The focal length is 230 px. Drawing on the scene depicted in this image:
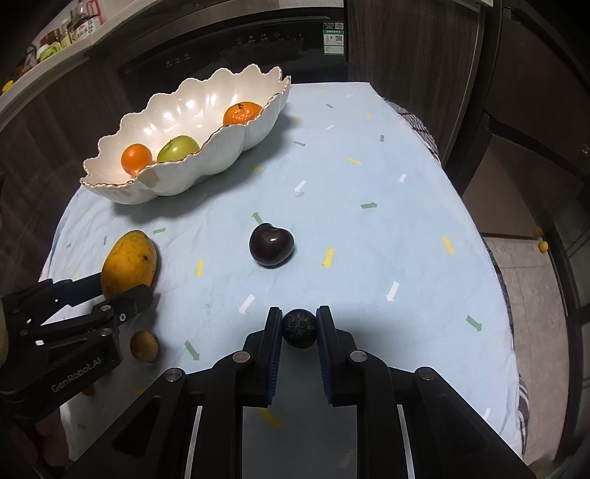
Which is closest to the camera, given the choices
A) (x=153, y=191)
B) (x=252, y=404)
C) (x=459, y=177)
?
(x=252, y=404)

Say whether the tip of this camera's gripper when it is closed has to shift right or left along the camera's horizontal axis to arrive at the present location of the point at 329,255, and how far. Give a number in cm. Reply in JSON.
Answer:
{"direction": "right", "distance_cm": 2.1}

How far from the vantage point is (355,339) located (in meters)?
0.126

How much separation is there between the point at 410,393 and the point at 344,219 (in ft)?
0.437

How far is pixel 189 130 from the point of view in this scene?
0.279m

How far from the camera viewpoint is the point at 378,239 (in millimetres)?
159

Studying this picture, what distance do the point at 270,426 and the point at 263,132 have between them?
0.232 m

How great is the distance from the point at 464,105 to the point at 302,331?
666 millimetres

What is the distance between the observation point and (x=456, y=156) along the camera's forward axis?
1.671ft

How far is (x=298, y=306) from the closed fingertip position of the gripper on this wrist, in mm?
13

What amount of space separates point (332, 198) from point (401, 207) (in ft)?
0.191

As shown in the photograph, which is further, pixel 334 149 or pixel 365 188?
pixel 334 149

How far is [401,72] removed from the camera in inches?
14.06

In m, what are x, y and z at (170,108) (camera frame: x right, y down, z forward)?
(-0.210, -0.238, 0.277)

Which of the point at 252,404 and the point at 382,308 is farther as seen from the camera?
the point at 382,308

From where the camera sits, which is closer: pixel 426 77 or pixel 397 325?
pixel 397 325

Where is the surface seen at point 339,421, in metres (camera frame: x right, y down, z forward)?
(0.023, 0.094, 0.101)

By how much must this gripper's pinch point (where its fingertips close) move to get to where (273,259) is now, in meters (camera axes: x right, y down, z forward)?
(-0.017, -0.032, 0.018)

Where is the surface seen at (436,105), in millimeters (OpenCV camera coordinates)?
(353, -375, 411)

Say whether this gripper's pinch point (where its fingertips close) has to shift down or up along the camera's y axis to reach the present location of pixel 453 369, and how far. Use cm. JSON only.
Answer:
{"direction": "down", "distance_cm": 3.7}

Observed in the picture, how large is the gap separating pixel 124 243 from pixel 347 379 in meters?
0.175

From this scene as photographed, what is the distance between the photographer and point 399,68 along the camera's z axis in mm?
350

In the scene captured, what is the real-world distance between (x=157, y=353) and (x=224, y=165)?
6.40 inches

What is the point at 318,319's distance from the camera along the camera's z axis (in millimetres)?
112

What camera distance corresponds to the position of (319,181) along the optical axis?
19.7cm

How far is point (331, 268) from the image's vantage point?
15.2 centimetres

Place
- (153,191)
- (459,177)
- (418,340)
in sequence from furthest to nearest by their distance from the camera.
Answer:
(459,177) → (153,191) → (418,340)
